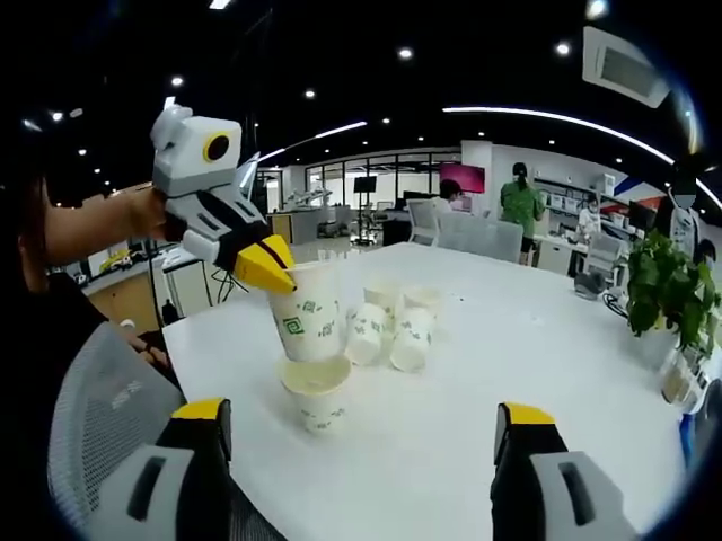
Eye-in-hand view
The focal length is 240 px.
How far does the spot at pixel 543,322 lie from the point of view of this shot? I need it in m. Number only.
0.458
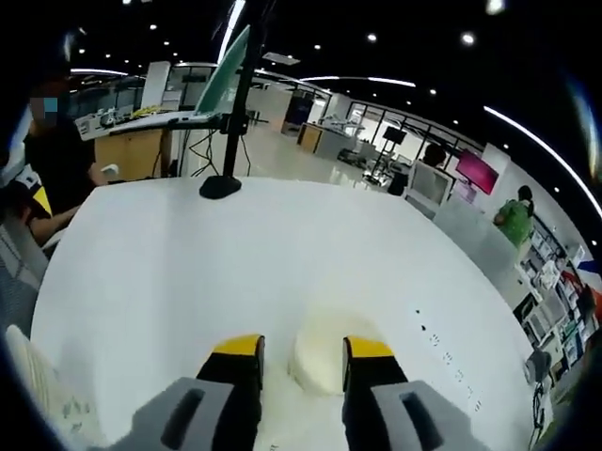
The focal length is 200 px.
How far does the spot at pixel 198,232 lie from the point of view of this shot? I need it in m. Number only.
0.288
